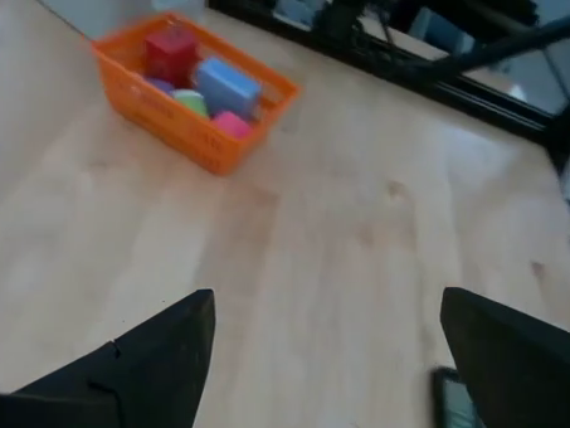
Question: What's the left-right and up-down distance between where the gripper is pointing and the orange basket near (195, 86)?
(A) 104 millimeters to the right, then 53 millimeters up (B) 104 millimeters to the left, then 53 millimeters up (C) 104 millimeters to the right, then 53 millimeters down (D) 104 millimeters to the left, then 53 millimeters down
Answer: (B)

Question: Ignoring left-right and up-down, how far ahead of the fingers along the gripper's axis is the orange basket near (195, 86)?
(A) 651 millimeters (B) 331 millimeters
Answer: (B)

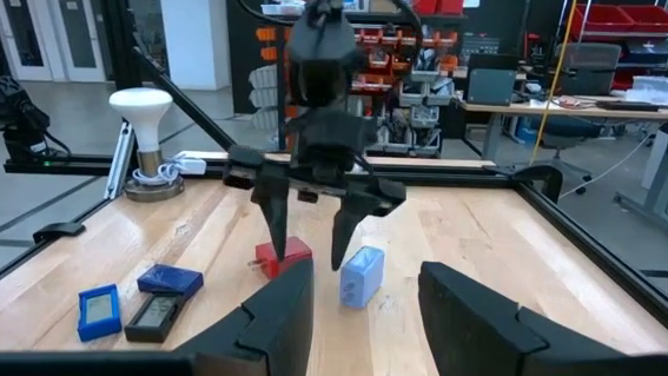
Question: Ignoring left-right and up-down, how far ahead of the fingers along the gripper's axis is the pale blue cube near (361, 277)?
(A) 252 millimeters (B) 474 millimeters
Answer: (A)

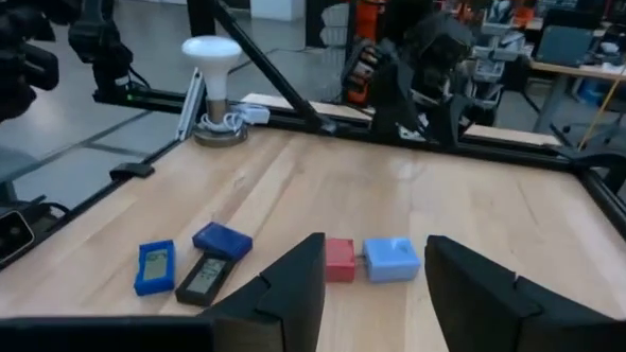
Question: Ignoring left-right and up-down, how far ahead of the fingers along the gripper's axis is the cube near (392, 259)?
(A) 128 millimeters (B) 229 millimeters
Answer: (B)

